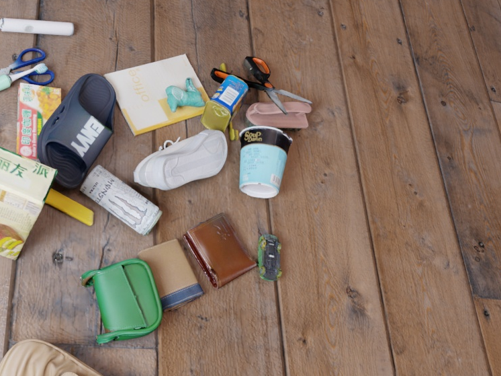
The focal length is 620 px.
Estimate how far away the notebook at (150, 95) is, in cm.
127.7
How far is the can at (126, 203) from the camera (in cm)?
110.7
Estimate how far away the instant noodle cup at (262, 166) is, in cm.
124.6
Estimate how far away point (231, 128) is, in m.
1.33
